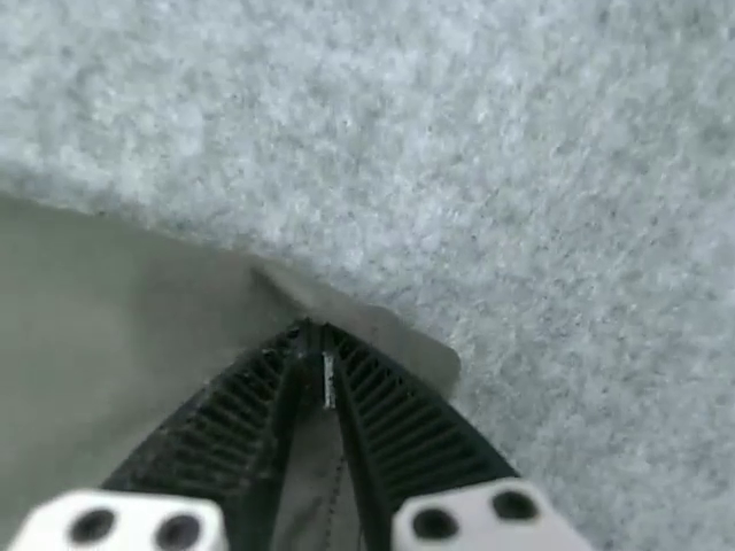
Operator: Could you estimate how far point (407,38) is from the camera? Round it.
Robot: approximately 0.11 metres
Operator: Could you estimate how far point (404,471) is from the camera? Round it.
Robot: approximately 0.09 metres
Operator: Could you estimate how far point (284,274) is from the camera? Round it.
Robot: approximately 0.12 metres
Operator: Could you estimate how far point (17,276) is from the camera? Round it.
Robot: approximately 0.11 metres
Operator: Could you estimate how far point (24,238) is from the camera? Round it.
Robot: approximately 0.11 metres
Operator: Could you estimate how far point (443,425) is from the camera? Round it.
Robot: approximately 0.10 metres
